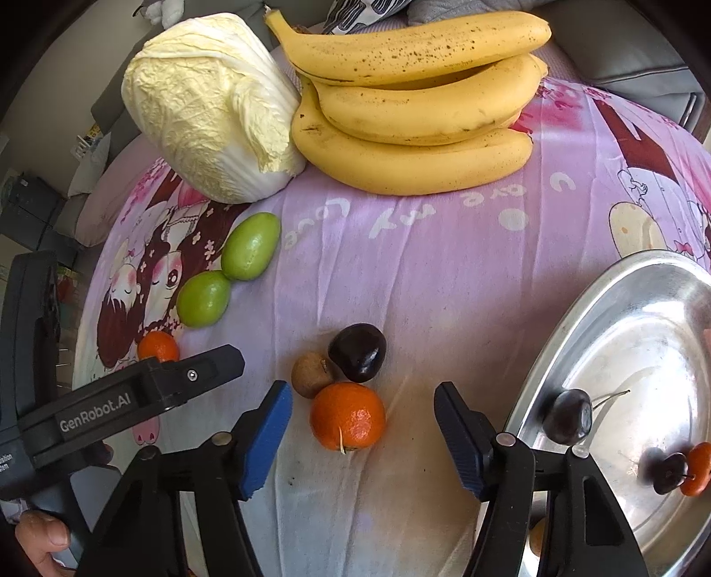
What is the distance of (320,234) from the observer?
18.3 centimetres

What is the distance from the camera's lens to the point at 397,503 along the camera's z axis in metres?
0.121

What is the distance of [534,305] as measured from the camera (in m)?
0.124

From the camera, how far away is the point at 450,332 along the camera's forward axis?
138 millimetres

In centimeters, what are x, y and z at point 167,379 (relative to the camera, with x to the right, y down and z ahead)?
(-7.3, 2.5, 8.2)

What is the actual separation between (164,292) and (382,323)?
9.40 inches

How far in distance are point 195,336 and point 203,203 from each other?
158mm

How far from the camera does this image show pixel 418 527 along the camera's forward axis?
112 millimetres

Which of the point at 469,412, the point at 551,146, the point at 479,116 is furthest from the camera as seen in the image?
the point at 551,146

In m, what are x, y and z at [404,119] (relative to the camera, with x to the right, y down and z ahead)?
(0.025, -0.110, 0.126)

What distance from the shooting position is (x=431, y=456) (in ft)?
0.408

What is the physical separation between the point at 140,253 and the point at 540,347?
0.426 metres

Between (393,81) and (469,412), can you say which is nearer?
(469,412)

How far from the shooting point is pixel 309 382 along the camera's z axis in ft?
0.461

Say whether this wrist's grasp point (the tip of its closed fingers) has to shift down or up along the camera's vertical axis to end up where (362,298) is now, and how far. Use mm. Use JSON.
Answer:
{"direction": "up", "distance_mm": 45}

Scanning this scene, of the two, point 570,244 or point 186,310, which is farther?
point 186,310

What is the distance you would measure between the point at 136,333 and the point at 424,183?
34.2 cm

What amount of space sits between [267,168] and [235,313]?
11.0cm

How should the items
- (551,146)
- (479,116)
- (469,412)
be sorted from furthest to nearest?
(551,146) → (479,116) → (469,412)

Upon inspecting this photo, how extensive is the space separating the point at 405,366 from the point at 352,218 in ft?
0.344

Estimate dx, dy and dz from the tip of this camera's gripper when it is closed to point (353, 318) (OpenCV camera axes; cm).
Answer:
(-0.5, -3.3, 3.1)

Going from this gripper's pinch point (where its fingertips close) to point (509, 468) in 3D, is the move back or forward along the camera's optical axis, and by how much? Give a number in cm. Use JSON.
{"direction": "back", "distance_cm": 7.1}

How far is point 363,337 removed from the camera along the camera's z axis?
5.43 inches

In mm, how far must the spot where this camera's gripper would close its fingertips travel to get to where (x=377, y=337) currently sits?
26

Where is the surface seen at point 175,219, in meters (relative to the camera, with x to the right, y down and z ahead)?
(-0.221, -0.111, 0.258)

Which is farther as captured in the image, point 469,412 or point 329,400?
point 329,400

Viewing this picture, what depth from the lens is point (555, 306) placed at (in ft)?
0.391
